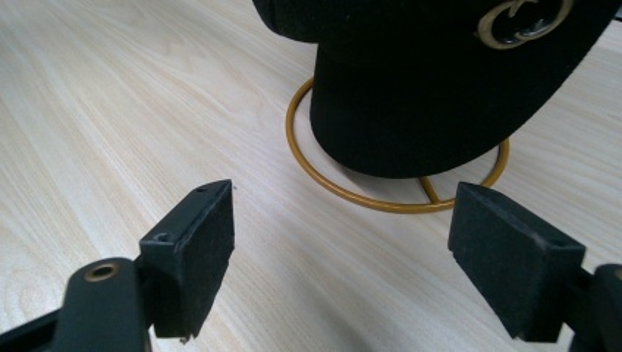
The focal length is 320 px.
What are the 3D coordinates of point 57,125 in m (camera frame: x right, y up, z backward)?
(-0.194, 0.039, -0.243)

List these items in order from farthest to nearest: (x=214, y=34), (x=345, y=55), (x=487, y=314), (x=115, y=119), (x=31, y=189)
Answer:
(x=214, y=34) → (x=115, y=119) → (x=31, y=189) → (x=487, y=314) → (x=345, y=55)

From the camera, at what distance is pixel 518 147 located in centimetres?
22.5

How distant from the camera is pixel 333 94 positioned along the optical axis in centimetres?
16.8

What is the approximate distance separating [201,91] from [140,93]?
52 mm

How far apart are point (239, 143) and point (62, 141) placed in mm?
131

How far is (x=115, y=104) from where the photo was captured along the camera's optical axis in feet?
0.84

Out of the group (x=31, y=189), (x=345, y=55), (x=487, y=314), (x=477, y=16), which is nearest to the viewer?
(x=477, y=16)

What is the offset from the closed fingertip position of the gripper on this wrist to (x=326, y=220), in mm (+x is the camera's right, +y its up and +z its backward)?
(1, -20, -77)

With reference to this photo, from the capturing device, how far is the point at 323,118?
0.19 m

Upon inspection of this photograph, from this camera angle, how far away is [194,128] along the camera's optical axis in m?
0.24

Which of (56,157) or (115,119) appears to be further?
(115,119)

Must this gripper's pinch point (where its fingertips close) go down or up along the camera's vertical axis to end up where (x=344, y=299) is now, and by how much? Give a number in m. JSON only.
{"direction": "down", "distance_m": 0.056}

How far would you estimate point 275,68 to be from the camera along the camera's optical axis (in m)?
0.29

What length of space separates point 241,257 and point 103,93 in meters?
0.20

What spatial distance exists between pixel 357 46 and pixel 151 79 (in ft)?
0.74

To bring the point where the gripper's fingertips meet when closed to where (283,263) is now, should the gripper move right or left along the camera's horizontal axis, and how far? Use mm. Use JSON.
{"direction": "left", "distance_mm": 23}

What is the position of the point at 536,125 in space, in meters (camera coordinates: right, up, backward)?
(0.170, 0.038, -0.239)

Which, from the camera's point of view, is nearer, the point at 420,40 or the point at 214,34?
the point at 420,40

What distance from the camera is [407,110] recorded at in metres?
0.14

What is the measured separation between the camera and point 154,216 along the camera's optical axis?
0.629 feet

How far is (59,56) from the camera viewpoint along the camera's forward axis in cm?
30.3

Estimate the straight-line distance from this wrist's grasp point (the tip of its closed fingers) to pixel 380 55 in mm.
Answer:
55

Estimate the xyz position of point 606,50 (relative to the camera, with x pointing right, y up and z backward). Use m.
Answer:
(0.279, 0.118, -0.299)

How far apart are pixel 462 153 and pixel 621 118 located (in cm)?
20.3

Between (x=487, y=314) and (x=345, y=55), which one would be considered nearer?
(x=345, y=55)

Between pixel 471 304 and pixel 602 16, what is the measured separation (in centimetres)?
12.9
